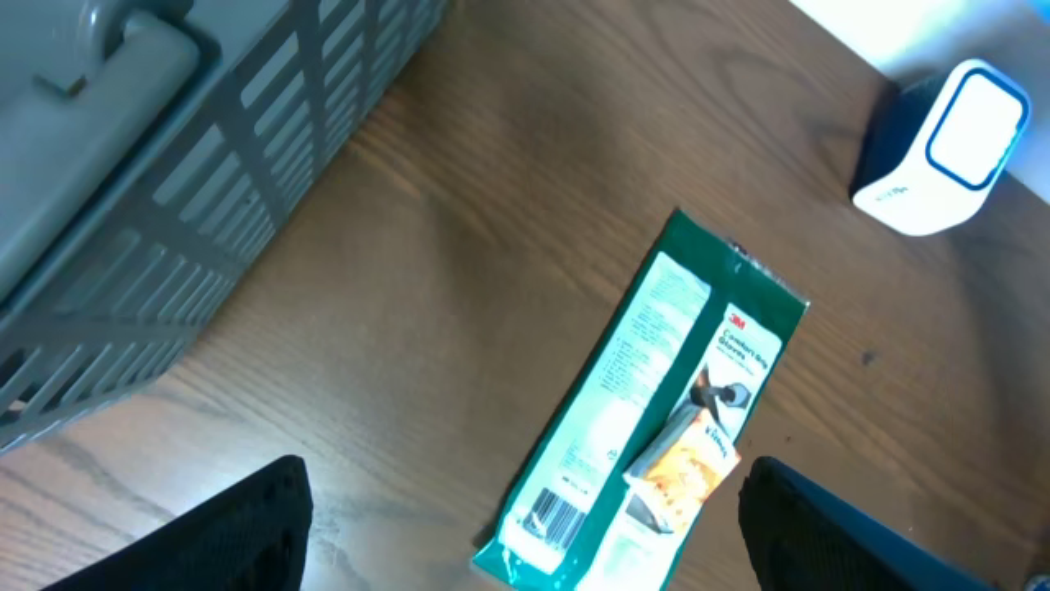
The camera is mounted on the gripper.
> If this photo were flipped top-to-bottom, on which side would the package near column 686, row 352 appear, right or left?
right
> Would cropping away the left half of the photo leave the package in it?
yes
